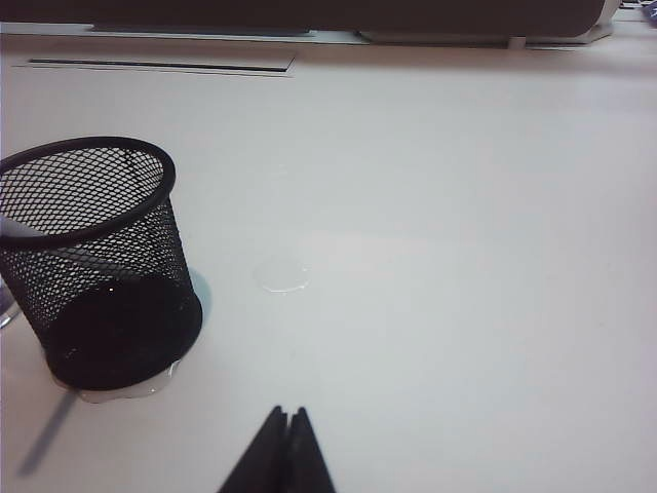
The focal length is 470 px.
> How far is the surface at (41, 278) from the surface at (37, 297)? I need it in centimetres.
1.1
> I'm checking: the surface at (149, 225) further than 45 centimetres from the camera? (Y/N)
N
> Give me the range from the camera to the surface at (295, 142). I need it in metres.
0.468
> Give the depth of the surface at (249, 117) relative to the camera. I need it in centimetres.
51.3
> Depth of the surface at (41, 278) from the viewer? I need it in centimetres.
19.6
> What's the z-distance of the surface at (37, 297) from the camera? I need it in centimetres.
20.1
